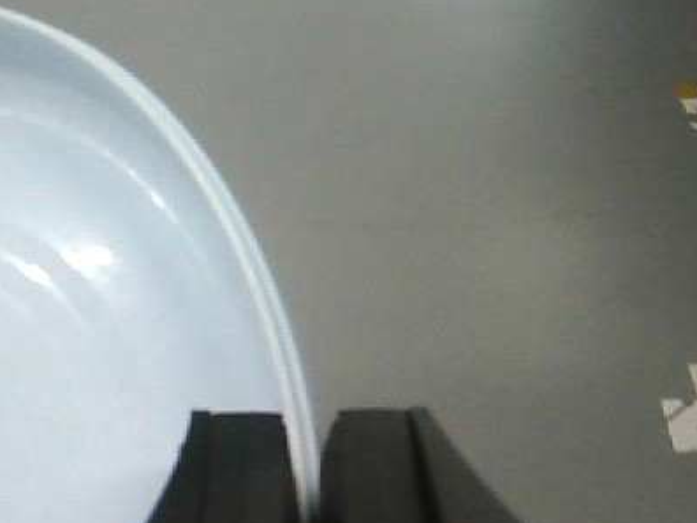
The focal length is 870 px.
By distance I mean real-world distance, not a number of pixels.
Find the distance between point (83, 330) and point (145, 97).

0.042 m

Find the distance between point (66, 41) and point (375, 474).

0.088 m

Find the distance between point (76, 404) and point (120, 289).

0.021 m

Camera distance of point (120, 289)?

0.147 m

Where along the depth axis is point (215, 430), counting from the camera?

0.106 m

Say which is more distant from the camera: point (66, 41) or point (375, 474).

Point (66, 41)

